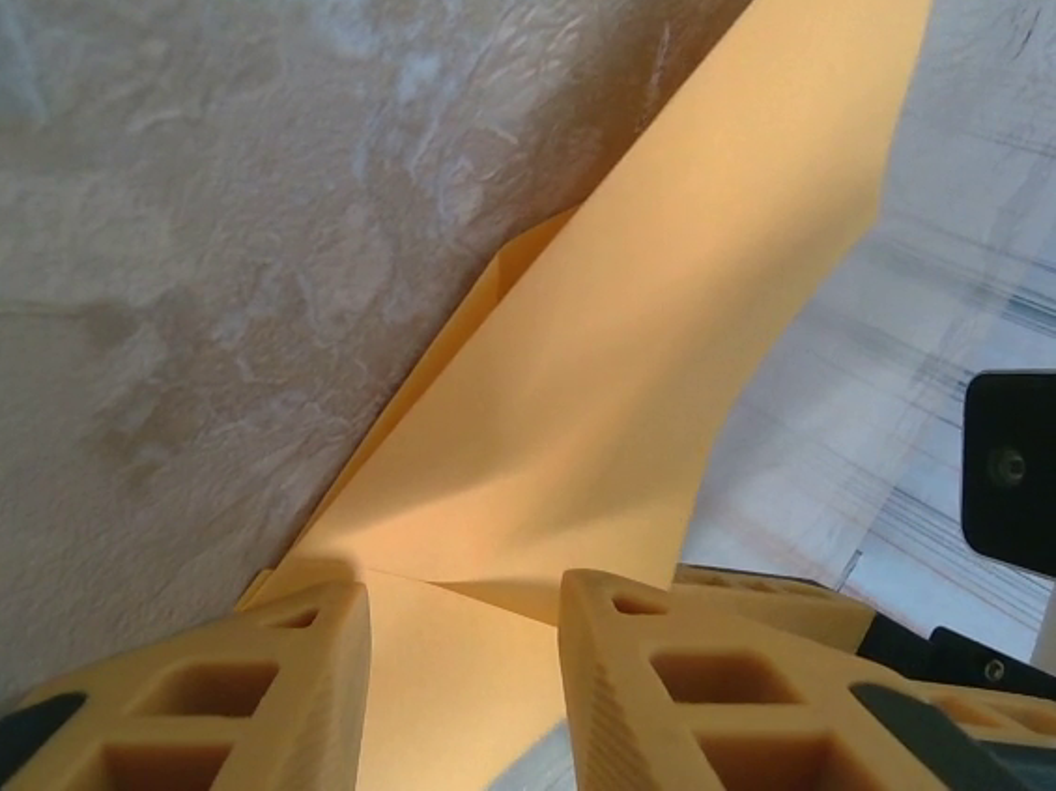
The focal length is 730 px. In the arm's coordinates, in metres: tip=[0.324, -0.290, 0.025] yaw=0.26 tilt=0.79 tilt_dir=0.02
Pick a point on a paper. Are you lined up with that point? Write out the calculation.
Paper: pixel (645, 324)
Where the gripper would land if lowered vertically: (420, 570)
Gap right in the picture ≈ 0.045 m
Gap up in the picture ≈ 0.019 m
Picture right, in the arm's axes = (cos(yaw), sin(yaw)) = (cos(0.26), sin(0.26)) = (0.966, 0.257)
Picture up, in the arm's axes = (-sin(yaw), cos(yaw)) = (-0.257, 0.966)
Move = gap right × picture right + gap up × picture up = 0.045 × (0.966, 0.257) + 0.019 × (-0.257, 0.966) = (0.039, 0.030) m
Target = tip + move = (0.324, -0.290) + (0.039, 0.030) = (0.363, -0.260) m
Distance to move = √(0.039² + 0.030²) = 0.049 m
Lined up (within 0.02 m)? 0.049 ≥ 0.02, so no
